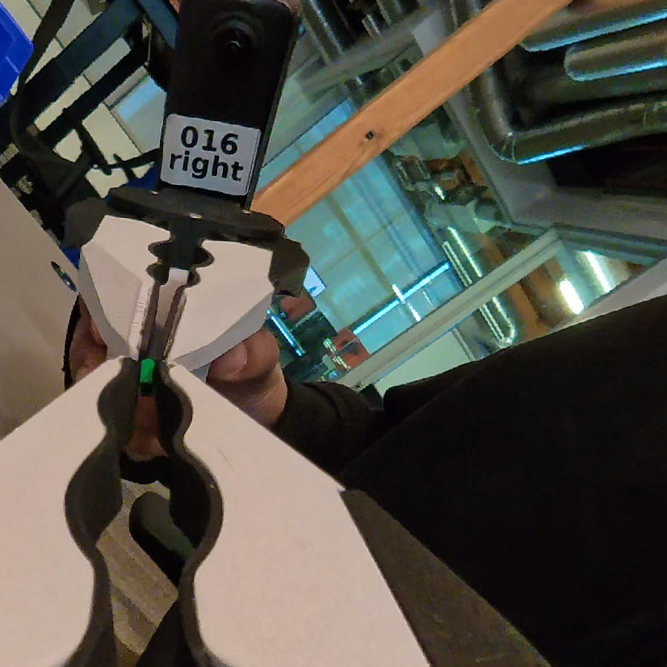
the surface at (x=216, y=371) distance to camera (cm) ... 24.0
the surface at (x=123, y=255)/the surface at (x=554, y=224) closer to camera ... surface at (x=123, y=255)
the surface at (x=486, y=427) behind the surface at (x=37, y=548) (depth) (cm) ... 26.0
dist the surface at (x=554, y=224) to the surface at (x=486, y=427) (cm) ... 430.2
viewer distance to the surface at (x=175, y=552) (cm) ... 43.0
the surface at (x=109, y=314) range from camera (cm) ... 16.3
